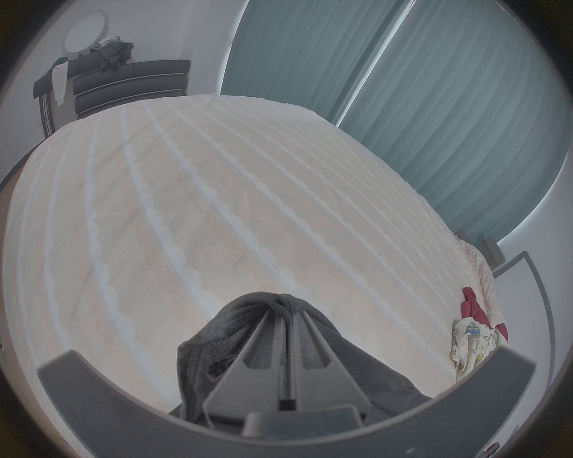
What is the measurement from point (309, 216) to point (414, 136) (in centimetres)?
126.0

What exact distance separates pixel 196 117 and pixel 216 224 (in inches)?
14.05

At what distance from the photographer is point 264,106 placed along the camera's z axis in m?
0.594

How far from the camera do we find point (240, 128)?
34.8cm

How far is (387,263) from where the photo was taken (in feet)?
0.803

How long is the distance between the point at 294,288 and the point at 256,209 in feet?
0.371

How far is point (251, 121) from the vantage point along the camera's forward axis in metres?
0.406

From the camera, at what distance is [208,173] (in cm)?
21.4

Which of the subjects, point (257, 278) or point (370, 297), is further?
point (370, 297)

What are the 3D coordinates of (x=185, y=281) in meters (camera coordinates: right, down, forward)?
(-0.092, 0.049, 0.123)

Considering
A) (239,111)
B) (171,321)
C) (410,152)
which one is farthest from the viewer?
(410,152)

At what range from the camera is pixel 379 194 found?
1.378 feet

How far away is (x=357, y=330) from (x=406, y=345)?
107 millimetres

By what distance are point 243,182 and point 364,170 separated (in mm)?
472

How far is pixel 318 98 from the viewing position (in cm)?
104.6

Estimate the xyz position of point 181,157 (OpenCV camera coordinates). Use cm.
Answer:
(-17.3, -11.8, 21.3)

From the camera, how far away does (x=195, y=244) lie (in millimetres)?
147

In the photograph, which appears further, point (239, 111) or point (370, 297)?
point (239, 111)

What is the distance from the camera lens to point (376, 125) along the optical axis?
3.102ft

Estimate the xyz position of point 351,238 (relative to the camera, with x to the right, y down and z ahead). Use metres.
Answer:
(0.108, 0.017, 0.244)

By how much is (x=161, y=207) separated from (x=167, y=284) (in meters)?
0.094

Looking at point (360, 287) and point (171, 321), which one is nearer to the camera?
point (171, 321)

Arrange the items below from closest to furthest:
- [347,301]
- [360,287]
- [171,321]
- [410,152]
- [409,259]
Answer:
[171,321], [347,301], [360,287], [409,259], [410,152]
